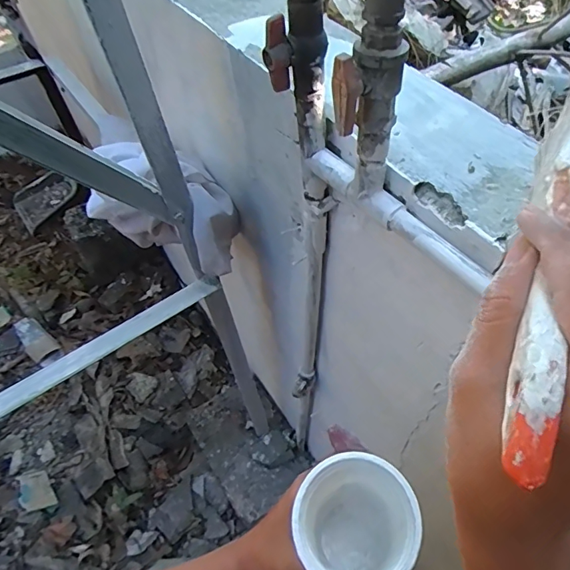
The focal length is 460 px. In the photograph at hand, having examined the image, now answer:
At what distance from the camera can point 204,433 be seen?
4.880 ft

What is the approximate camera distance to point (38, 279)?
223.6cm

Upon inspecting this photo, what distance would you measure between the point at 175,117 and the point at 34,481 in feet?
4.453

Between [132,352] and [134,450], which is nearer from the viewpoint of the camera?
[134,450]

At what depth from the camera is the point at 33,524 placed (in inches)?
62.15

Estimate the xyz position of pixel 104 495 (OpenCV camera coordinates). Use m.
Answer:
(-0.583, 0.681, 1.600)

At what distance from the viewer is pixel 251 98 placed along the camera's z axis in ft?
2.010

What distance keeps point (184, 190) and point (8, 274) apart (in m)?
2.005

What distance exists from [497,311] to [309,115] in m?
0.329

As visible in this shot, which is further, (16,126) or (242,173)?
(242,173)

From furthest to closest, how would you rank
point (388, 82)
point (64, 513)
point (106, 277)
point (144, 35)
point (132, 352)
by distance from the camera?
point (106, 277) → point (132, 352) → point (64, 513) → point (144, 35) → point (388, 82)

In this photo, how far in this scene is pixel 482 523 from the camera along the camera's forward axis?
191mm

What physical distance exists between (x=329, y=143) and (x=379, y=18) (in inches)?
6.91

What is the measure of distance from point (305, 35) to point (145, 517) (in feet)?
5.075

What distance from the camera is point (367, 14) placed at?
32.3 cm

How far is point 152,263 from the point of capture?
6.850 feet

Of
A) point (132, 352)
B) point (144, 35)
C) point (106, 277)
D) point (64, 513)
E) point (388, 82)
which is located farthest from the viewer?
point (106, 277)

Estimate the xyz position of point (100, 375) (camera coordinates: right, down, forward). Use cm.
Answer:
(-68.9, 33.4, 182.1)

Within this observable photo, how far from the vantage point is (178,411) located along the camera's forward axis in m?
1.719

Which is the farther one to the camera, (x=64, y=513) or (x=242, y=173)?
(x=64, y=513)

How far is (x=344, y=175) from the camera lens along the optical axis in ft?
1.521

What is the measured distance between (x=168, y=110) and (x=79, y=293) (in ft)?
4.595

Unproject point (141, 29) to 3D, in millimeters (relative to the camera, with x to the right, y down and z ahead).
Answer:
(-285, -512, 907)
